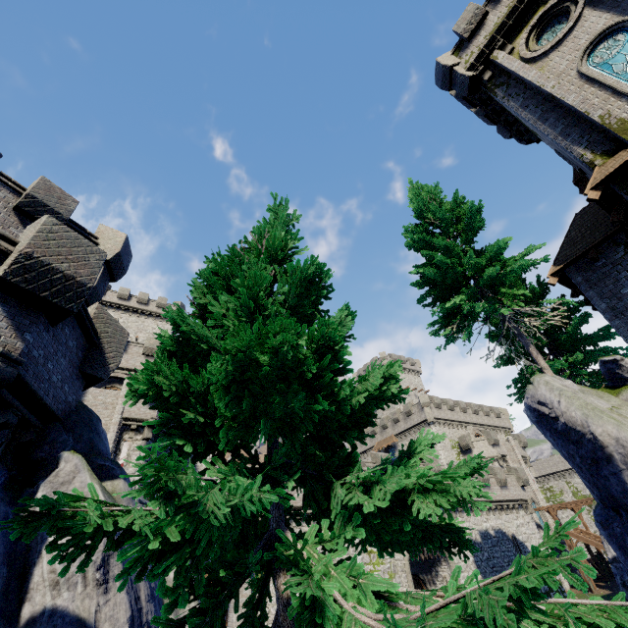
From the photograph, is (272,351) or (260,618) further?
(260,618)

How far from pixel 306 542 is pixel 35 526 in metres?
2.20

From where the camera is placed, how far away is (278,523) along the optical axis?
3701mm

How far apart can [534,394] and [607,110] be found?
10.2 m

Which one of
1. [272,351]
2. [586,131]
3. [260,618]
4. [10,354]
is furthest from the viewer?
[586,131]

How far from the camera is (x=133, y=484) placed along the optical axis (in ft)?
6.20

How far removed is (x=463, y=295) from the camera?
12117mm

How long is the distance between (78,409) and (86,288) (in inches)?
149

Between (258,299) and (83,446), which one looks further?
(83,446)

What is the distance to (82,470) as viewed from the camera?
622 centimetres

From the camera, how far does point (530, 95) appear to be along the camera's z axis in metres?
14.2

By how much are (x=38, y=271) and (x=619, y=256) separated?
1844cm

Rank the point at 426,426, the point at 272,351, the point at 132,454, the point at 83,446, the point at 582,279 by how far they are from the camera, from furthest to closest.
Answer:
the point at 426,426 → the point at 132,454 → the point at 582,279 → the point at 83,446 → the point at 272,351

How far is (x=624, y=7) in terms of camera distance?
11453 millimetres

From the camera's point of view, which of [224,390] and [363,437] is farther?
[363,437]

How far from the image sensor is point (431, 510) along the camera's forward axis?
8.60ft

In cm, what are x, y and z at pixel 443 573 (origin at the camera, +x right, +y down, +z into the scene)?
(1083, 2179, 2636)

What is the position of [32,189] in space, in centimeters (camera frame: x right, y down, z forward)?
(-1000, -442, 1117)

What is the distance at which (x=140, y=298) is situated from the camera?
45.6m

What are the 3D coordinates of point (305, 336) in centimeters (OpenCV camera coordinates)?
(-14, 36, 509)

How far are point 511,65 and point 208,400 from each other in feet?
64.9

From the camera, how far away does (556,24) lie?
46.1 feet

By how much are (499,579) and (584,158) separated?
605 inches
